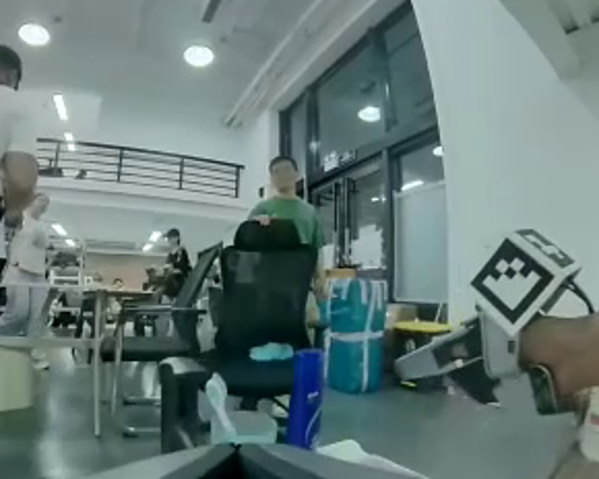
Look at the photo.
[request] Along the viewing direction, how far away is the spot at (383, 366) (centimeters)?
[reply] 256.9 centimeters
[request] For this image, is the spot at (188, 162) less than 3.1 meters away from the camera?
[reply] No
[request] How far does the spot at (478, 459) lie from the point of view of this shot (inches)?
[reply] 48.3 inches
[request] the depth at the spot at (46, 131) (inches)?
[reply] 175.2 inches
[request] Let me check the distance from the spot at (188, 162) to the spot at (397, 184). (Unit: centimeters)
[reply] 384.3 centimeters
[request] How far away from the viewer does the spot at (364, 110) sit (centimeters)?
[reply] 427.9 centimeters
